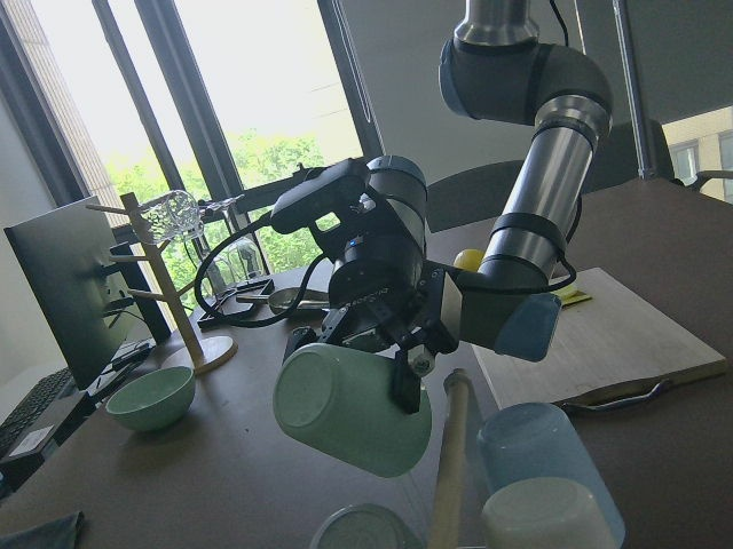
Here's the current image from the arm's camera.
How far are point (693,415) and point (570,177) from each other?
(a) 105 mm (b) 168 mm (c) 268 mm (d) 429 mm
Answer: (c)
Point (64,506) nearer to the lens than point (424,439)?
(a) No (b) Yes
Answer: (a)
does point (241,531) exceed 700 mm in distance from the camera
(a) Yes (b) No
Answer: (b)
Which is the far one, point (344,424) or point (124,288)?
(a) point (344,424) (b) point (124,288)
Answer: (b)
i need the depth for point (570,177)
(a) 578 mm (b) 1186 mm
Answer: (a)
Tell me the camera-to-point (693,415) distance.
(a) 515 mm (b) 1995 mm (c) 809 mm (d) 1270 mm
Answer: (a)
